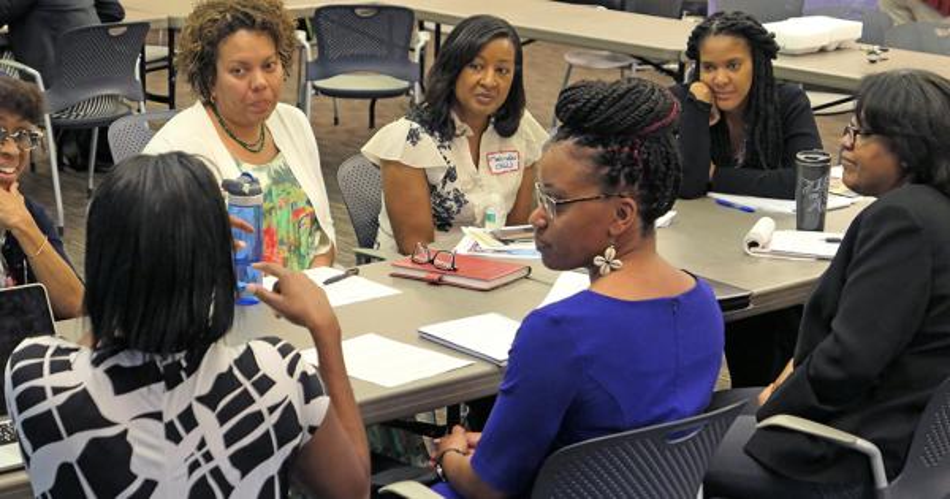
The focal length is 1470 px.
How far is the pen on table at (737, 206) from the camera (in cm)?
432.2
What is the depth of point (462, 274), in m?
3.512
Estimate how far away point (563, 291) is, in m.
3.479
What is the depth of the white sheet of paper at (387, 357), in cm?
295.0
